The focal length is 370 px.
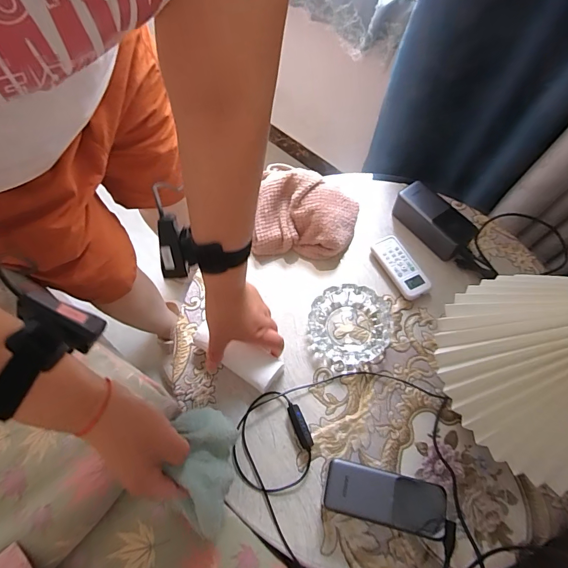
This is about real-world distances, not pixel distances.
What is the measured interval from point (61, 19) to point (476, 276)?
590mm

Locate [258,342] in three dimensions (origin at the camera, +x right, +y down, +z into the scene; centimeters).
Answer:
(-3.2, 7.3, 47.1)

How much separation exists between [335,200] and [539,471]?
1.380ft

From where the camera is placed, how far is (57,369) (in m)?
0.283

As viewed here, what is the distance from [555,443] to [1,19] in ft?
1.529

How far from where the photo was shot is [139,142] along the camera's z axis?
0.561 m

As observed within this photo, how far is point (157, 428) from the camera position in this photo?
31.8 centimetres

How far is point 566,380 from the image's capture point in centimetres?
30.0

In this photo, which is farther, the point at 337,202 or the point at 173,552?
the point at 337,202

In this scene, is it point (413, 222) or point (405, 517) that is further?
point (413, 222)

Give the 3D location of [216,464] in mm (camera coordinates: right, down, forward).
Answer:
(-70, 187, 387)

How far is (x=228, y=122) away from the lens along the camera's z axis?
28.4 centimetres

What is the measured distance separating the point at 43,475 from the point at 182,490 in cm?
17.4

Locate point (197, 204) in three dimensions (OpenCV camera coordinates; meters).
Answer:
(-0.081, -0.075, 0.351)

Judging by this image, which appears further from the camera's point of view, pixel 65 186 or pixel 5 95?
pixel 65 186

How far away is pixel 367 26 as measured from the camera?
762 mm

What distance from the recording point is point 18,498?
0.397 metres

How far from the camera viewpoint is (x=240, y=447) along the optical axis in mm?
481

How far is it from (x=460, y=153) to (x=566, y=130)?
21.8 cm

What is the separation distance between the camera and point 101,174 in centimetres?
49.6

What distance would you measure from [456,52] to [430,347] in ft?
1.519

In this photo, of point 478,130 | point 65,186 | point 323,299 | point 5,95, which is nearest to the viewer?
point 5,95

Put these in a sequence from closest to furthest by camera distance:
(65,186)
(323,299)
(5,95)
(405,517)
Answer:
(5,95) < (405,517) < (65,186) < (323,299)
